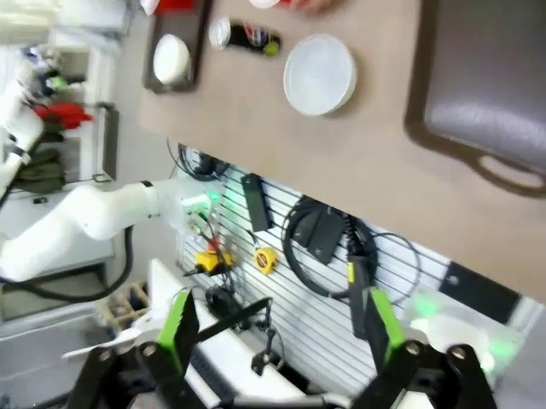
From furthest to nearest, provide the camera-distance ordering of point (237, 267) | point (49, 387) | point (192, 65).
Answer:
point (49, 387)
point (237, 267)
point (192, 65)

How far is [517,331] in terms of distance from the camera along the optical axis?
1.286 ft

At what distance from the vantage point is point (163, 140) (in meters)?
2.682

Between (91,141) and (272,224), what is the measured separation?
3794 millimetres

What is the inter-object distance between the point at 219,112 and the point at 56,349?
13.973 feet

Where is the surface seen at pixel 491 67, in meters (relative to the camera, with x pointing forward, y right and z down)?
(0.268, 0.246, -0.165)

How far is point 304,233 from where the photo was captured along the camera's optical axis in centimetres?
68.1

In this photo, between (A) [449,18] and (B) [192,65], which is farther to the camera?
(B) [192,65]

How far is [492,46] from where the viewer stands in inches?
10.21

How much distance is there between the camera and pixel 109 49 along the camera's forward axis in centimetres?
299.3

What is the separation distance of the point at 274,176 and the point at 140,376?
46.3 centimetres

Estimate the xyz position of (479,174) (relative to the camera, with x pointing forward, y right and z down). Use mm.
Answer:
(285, 218, -40)

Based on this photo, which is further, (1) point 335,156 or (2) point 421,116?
(1) point 335,156

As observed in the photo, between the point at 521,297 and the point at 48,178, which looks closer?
the point at 521,297

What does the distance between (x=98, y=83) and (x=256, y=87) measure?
3.588 meters

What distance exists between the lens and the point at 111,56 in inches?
120.28

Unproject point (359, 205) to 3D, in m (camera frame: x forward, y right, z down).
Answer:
(0.432, 0.118, -0.008)

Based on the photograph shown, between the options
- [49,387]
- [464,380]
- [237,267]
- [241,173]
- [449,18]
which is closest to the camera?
[464,380]

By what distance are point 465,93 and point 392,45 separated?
0.388 ft

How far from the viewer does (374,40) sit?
367 millimetres

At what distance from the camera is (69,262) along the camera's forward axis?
4.085 metres

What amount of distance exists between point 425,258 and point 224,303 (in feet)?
1.923

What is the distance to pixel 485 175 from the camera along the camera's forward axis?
0.912 ft
